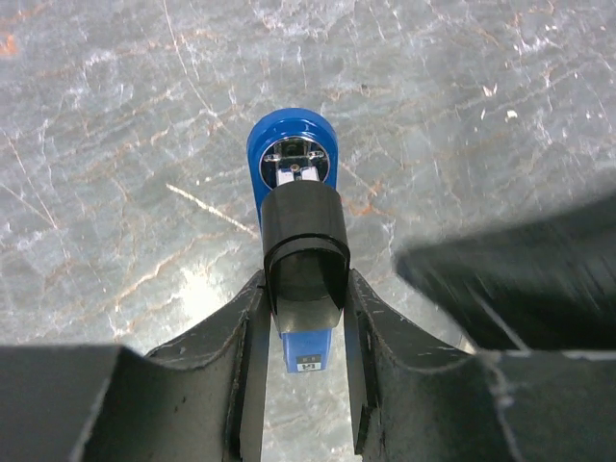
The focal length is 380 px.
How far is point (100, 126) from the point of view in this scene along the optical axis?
24.8 cm

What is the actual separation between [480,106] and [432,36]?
63 millimetres

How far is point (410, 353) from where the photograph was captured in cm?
7.3

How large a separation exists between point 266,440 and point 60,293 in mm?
168

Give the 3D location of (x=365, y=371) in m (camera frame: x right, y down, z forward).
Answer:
(0.013, 0.036, 0.098)

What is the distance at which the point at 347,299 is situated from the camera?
13.2 centimetres

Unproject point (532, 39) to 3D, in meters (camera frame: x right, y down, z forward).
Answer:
(0.168, -0.148, 0.287)

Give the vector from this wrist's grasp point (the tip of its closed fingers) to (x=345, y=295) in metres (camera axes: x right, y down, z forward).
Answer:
(0.013, 0.003, -0.015)

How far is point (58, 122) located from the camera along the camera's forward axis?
0.803 ft

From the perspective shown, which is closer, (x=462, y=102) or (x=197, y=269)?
(x=197, y=269)

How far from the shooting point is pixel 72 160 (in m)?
0.24

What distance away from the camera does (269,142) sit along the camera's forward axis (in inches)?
5.52

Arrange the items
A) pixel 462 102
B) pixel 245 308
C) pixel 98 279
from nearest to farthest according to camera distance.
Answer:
pixel 245 308 < pixel 98 279 < pixel 462 102

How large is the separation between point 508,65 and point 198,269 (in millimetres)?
273

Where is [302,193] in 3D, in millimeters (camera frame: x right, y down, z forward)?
(-4, -12, 123)

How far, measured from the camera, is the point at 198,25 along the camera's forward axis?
0.26 metres

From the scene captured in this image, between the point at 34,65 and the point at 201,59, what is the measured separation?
10.7cm

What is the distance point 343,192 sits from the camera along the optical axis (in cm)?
26.6

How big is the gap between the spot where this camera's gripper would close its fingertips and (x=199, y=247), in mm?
129

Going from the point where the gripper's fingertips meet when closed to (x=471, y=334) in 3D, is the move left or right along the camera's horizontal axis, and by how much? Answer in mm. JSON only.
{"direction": "right", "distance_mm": 60}

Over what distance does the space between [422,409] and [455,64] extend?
28.6cm

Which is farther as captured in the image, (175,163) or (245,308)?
(175,163)

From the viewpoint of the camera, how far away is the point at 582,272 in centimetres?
7.8

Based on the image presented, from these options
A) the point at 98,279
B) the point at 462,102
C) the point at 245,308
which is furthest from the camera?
the point at 462,102

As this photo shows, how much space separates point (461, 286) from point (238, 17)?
0.24m

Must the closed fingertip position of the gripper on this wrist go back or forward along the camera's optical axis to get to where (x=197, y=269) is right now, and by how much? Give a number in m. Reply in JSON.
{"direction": "forward", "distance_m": 0.104}
